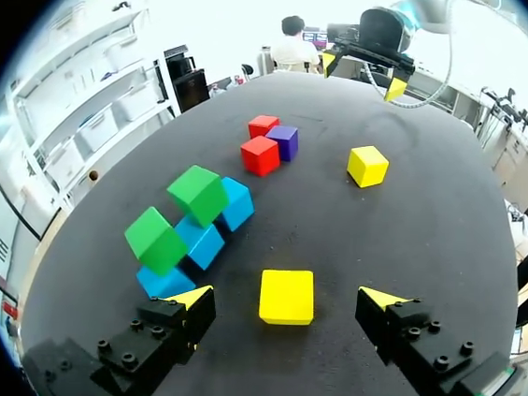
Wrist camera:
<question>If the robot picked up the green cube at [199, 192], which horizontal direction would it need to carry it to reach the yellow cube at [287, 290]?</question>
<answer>right</answer>
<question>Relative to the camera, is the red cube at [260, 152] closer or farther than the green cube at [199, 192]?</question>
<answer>farther</answer>
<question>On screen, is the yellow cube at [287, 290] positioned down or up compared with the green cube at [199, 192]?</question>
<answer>down</answer>
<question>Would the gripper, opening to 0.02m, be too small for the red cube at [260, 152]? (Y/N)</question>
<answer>Y.</answer>
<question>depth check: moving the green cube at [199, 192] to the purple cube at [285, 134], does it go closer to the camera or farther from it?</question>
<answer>farther</answer>
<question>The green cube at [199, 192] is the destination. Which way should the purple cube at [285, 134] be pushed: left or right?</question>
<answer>left</answer>
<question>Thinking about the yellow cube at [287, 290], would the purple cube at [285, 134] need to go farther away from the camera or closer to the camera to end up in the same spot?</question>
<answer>closer</answer>
